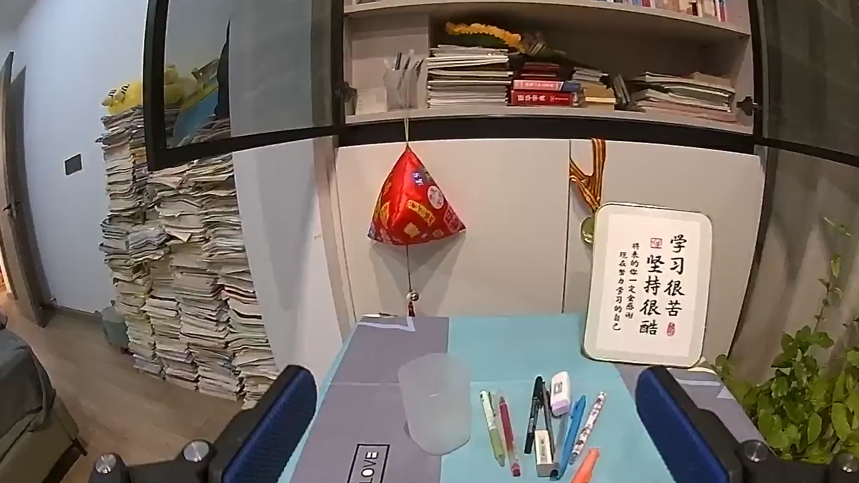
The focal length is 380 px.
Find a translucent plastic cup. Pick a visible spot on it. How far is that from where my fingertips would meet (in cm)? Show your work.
Where the fingertips would meet: at (480, 359), depth: about 13.1 cm
Translucent plastic cup: at (434, 410), depth: about 37.0 cm
Forward = object depth - fingertip depth = 37.0 - 13.1 = 23.9 cm
Right of the fingertips: about -4.7 cm
Down from the fingertips: about 12.1 cm
Distance = sqrt(forward^2 + right^2 + down^2) = sqrt(23.9^2 + (-4.7)^2 + 12.1^2) = 27.2 cm
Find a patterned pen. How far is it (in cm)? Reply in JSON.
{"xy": [587, 427], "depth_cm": 41.7}
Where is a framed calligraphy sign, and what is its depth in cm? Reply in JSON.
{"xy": [647, 286], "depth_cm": 54.2}
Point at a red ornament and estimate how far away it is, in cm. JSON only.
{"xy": [414, 201], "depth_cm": 71.1}
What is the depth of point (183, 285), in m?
0.982
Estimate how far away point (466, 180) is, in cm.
81.3
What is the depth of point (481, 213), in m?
0.838
